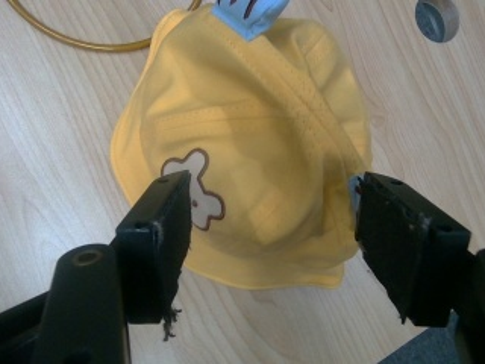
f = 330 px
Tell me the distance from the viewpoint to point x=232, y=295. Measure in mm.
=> 258 mm
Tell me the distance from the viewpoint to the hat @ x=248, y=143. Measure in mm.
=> 163 mm
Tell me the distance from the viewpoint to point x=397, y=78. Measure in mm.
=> 301 mm
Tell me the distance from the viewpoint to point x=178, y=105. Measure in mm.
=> 180 mm
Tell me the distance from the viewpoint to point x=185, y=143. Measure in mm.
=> 174 mm
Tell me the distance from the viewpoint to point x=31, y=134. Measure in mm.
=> 231 mm
